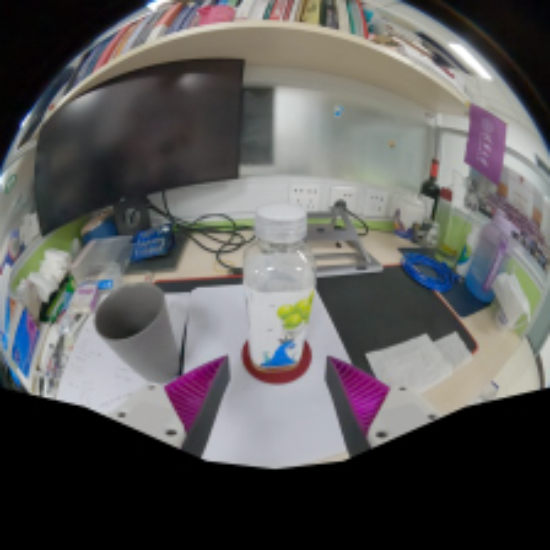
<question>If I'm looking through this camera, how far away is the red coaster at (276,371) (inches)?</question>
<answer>It's 9 in away.</answer>
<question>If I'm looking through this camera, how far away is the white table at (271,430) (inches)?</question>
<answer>It's 7 in away.</answer>
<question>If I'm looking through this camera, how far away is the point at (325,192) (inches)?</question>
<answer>It's 21 in away.</answer>
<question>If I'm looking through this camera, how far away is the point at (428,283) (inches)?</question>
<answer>It's 14 in away.</answer>
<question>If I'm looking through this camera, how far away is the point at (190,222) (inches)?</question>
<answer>It's 21 in away.</answer>
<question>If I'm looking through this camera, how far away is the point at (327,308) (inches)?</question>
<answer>It's 13 in away.</answer>
